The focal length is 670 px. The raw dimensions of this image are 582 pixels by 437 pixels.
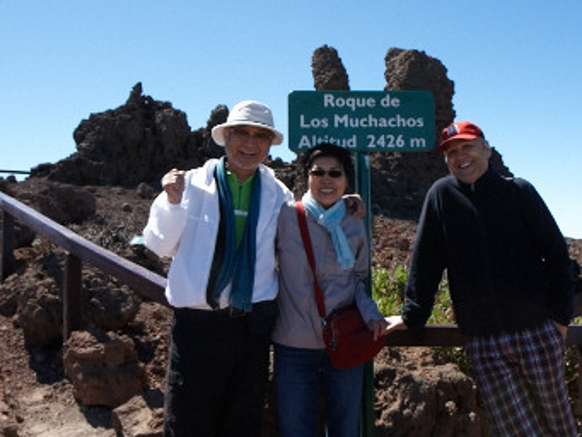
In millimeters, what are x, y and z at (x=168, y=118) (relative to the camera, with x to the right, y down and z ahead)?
(-4174, -3463, 23744)

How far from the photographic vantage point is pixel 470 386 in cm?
358

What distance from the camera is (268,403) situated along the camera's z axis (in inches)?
134

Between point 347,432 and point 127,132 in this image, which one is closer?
point 347,432

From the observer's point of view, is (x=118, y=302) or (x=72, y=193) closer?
(x=118, y=302)

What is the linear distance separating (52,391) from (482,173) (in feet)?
9.85

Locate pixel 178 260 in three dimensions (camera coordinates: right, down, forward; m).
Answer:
(-0.44, 0.16, 2.78)

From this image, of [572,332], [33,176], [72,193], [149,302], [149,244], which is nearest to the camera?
[149,244]

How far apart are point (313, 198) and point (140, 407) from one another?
1.63 m

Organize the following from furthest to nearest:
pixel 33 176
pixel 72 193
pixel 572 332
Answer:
pixel 33 176
pixel 72 193
pixel 572 332

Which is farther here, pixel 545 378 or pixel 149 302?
pixel 149 302

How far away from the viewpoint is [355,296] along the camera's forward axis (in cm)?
289

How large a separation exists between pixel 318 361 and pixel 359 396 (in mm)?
241

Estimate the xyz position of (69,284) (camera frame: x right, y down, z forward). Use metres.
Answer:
(-1.40, 0.41, 4.57)

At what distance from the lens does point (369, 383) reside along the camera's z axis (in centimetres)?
319

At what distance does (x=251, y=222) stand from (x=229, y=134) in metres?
0.41

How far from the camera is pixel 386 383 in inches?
140

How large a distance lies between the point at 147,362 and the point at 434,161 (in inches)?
884

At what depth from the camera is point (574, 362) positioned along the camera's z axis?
4.23 metres

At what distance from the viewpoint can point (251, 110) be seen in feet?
9.59

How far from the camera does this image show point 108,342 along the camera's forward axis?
4189 millimetres

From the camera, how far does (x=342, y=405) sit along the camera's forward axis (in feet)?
9.48

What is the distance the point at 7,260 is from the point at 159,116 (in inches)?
721
